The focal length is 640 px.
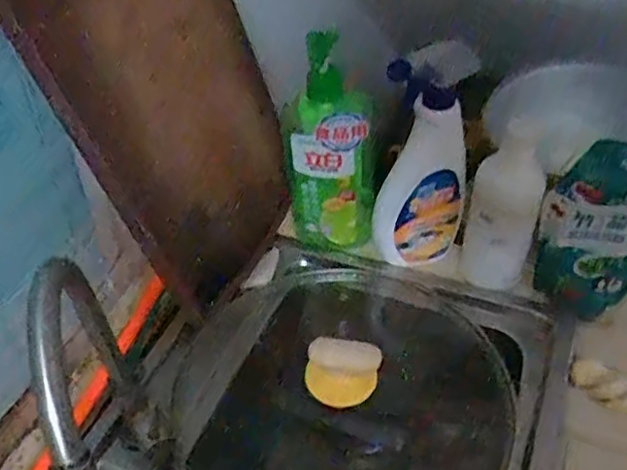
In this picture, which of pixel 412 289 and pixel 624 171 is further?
pixel 412 289

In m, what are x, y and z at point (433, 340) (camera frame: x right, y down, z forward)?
(0.125, 0.110, 0.672)

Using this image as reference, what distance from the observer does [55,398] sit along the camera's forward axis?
0.34 metres

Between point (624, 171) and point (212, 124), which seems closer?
point (624, 171)

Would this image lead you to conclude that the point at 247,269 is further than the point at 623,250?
Yes

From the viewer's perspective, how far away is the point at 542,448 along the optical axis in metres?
0.58

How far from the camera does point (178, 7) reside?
615mm

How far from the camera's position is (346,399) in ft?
1.85

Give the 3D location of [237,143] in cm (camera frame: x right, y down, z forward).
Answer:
(-8.1, -9.7, 68.3)

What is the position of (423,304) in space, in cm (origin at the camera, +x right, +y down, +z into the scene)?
(11.8, 7.4, 68.8)

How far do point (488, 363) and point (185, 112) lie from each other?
400 mm

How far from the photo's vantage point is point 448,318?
2.215ft

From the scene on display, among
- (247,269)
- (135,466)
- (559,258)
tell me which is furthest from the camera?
(247,269)

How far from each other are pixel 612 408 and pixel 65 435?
1.586ft

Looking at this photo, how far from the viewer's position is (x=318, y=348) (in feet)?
1.86

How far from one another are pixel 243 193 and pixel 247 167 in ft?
0.10

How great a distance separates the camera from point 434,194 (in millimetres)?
648

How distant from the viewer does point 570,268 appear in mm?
647

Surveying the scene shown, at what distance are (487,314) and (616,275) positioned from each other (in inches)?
5.14

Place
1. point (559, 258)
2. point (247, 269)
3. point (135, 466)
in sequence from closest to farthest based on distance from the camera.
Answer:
1. point (135, 466)
2. point (559, 258)
3. point (247, 269)

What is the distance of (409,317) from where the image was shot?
68.8 cm

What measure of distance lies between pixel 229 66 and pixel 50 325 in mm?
369

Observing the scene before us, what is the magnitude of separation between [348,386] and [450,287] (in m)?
0.19
